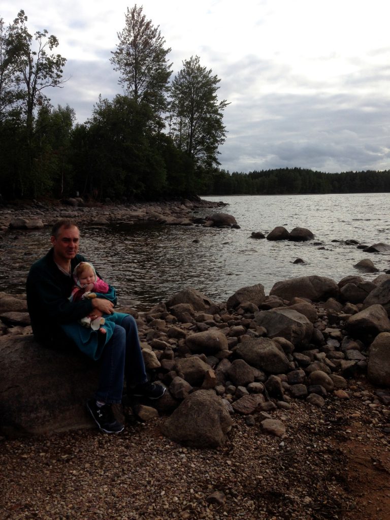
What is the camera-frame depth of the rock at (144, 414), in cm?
429.7
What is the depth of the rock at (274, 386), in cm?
487.1
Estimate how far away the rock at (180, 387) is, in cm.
454.7
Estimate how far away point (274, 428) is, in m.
4.121
